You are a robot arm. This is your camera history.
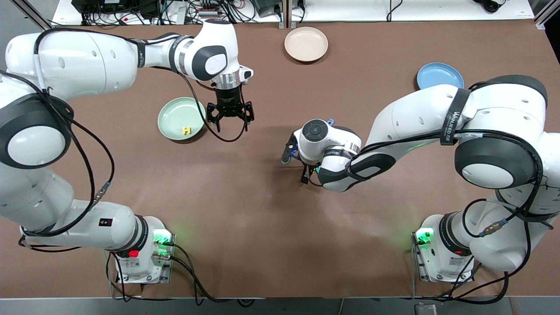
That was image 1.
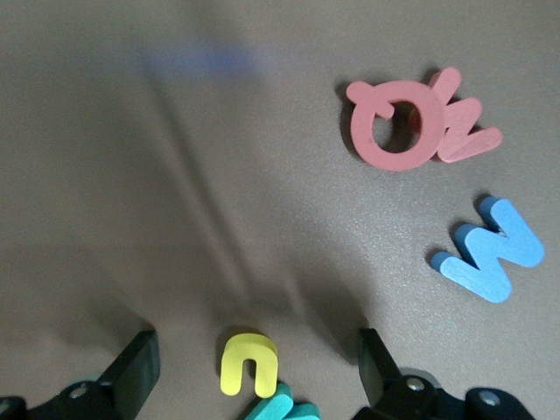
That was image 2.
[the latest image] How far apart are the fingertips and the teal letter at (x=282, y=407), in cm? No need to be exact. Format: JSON {"estimate_cm": 3}
